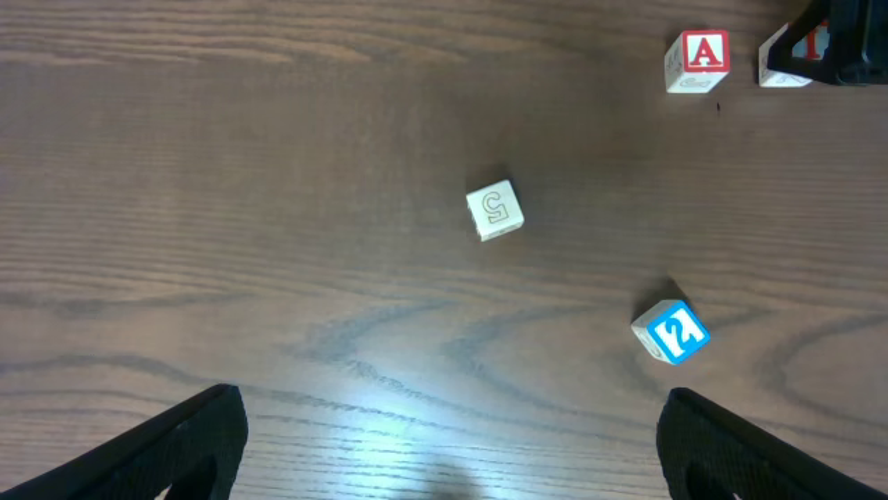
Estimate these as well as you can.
Could the gripper sweep through the whole right half of the photo and hit the block seen at (670, 331)?
yes

If a robot told to pick up whichever of the block seen at (670, 331) or the cube seen at (494, 207) is on the right grabbed the wrong one, which did it grab?
the cube

